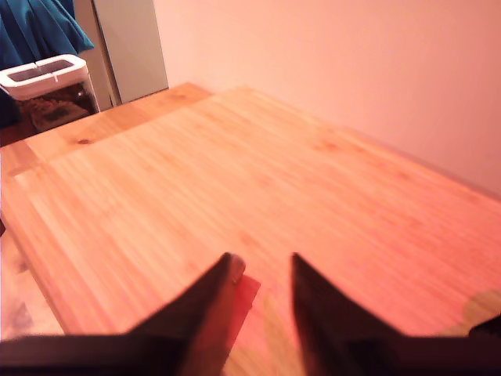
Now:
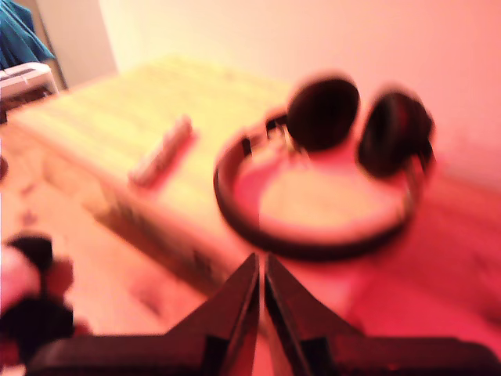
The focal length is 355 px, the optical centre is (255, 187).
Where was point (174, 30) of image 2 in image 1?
[242, 39]
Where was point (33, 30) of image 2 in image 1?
[72, 14]
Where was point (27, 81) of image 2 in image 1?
[57, 77]
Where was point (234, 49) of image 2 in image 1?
[322, 78]
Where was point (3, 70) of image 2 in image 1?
[34, 62]
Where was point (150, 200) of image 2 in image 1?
out of view
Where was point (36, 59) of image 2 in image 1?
[73, 50]
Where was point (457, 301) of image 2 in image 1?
out of view
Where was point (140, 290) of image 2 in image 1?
out of view
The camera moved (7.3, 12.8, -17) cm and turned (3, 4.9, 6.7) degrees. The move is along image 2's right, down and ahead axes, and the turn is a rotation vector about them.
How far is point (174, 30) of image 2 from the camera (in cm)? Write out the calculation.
Same point in image 1: (242, 39)
Lens distortion: small
With the camera's turn undone = (242, 39) rotated by (-3, -4.9, -6.7) degrees = (196, 63)
Shift in y = 63 - 30 = 33 px
Pixels from centre = 63 - 187 = -124 px
Depth = (focal length * move down - pixels from centre * move ahead) / shift = (355 * 12.8 - (-124) * (-17)) / 33 = (4544 - 2108) / 33 = 2436 / 33 = 73.8 cm
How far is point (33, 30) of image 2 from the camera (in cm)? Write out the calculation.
Same point in image 1: (72, 14)
Lens distortion: small
With the camera's turn undone = (72, 14) rotated by (-3, -4.9, -6.7) degrees = (18, 53)
Shift in y = 53 - 30 = 23 px
Pixels from centre = 53 - 187 = -134 px
Depth = (focal length * move down - pixels from centre * move ahead) / shift = (355 * 12.8 - (-134) * (-17)) / 23 = (4544 - 2278) / 23 = 2266 / 23 = 98.5 cm
